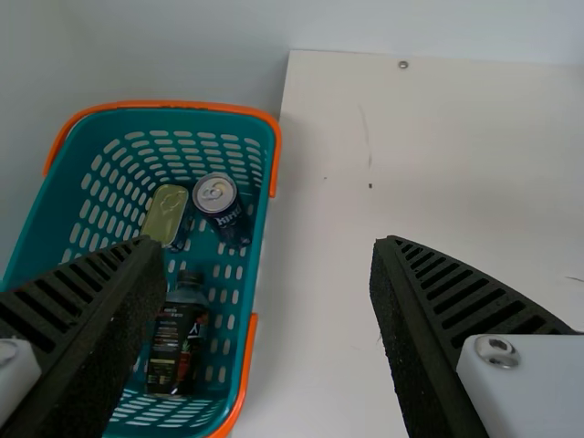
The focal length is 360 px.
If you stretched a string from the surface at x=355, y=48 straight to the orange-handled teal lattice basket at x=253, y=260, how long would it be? roughly 36.9cm
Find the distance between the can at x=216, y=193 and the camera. roughly 44.4cm
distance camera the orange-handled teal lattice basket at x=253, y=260 roughly 35.2cm
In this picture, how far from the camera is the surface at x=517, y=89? roughly 49.7cm
